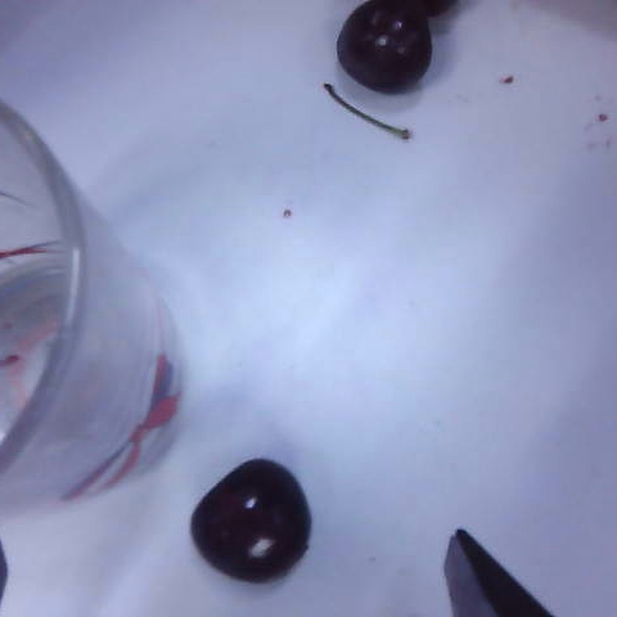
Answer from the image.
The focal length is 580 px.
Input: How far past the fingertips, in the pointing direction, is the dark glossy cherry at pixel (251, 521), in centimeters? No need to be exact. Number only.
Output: 3
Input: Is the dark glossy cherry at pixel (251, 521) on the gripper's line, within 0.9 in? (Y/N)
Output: N
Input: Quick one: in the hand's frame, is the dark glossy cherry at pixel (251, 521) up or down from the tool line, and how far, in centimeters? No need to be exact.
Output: down by 4
